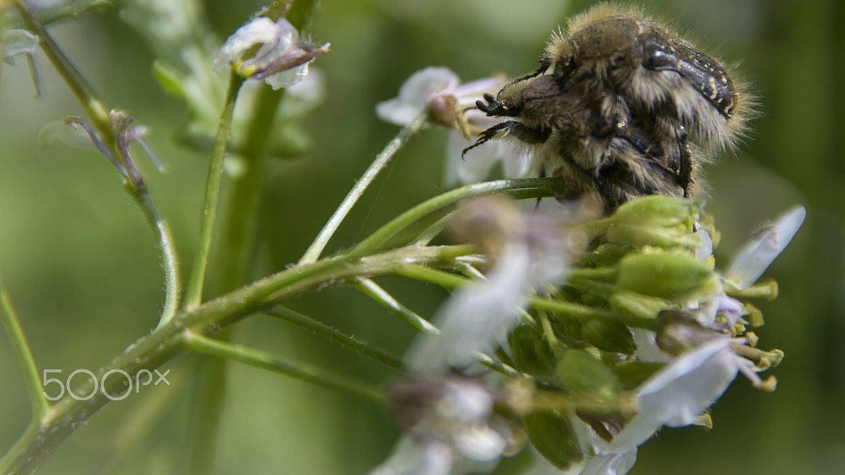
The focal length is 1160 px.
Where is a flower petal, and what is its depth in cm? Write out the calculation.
Pixel: (678, 393)
Edges: (584, 471), (731, 350)
Span in pixels = sqrt((731 - 584)^2 + (471 - 350)^2) = 190 px
Real span: about 1.0 cm
Depth = focal length * real span / span in pixels = 1160 * 1.0 / 190 = 6.1 cm
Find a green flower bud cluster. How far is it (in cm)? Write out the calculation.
Pixel: (612, 319)
Edges: (532, 445), (697, 203)
Span in pixels = sqrt((697 - 532)^2 + (445 - 203)^2) = 293 px
Real span: about 1.6 cm
Depth = focal length * real span / span in pixels = 1160 * 1.6 / 293 = 6.3 cm
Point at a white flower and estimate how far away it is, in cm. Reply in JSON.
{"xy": [495, 292], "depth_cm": 5.4}
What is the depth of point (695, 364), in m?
0.06
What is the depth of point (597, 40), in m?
0.07
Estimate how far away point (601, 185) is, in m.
0.07
